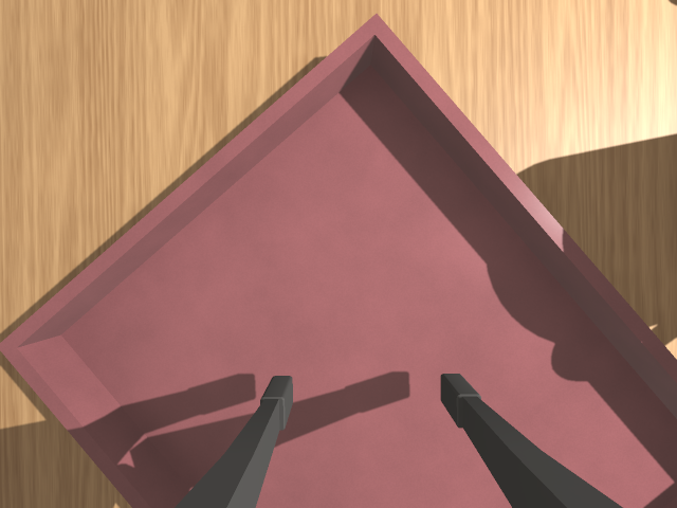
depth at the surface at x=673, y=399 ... 13.4 centimeters
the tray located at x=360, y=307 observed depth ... 14.7 centimeters
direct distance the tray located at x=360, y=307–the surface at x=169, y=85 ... 15.2 centimeters
